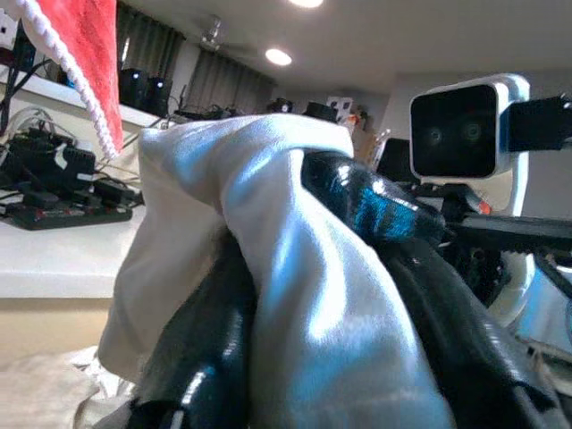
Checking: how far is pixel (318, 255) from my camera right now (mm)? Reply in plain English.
It's about 62 mm away.
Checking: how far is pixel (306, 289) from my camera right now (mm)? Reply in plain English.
It's about 60 mm away.
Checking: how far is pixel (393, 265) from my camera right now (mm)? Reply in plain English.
It's about 71 mm away.
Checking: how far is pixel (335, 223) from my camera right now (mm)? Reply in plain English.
It's about 66 mm away.
